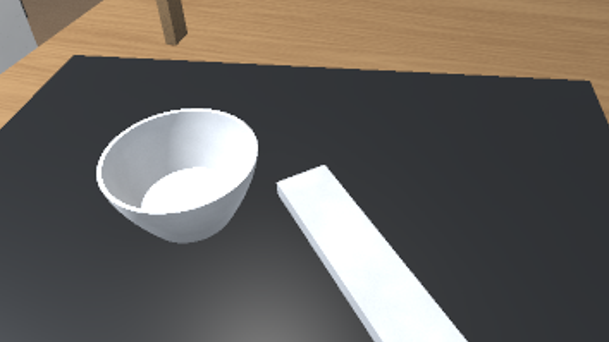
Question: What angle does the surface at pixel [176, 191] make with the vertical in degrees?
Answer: ~90 deg

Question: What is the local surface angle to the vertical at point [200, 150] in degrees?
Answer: ~25 deg

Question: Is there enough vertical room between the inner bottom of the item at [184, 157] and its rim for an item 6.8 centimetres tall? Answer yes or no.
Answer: no

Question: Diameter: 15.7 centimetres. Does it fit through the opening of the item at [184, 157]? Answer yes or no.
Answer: no

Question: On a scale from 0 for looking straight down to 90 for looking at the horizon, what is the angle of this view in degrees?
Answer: ~48 deg

